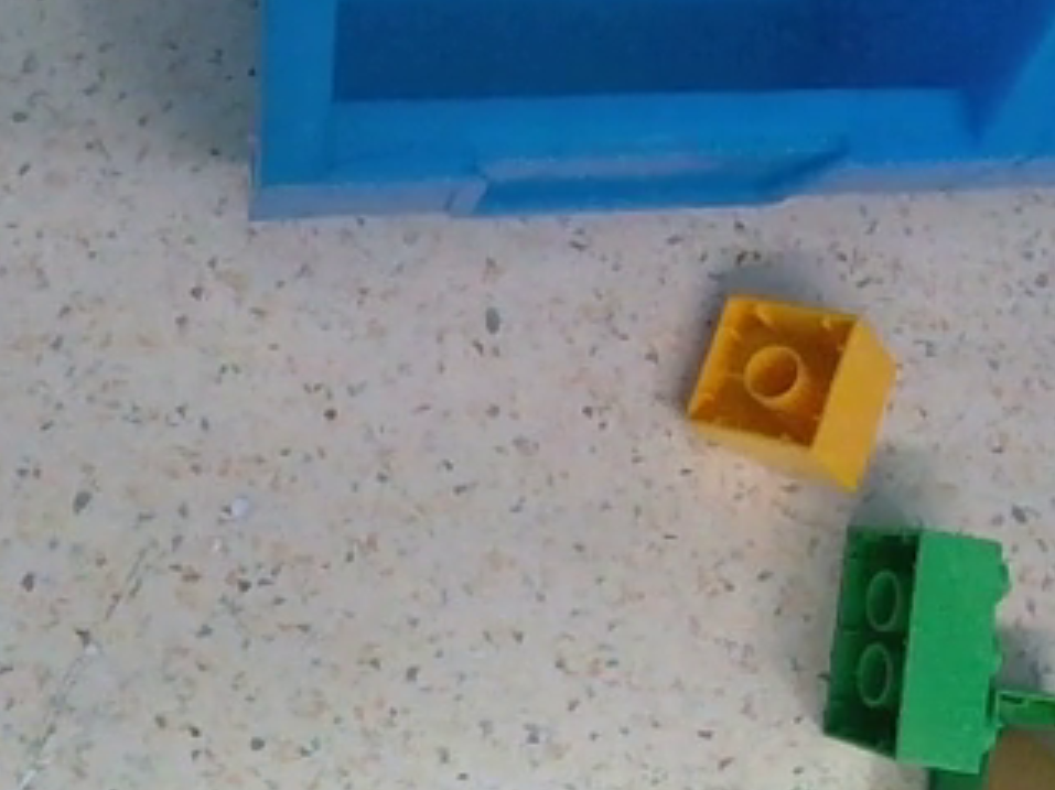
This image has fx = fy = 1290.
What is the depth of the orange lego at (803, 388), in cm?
27.6
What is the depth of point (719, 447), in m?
0.29
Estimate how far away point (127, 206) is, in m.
0.27
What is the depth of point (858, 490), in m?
0.30
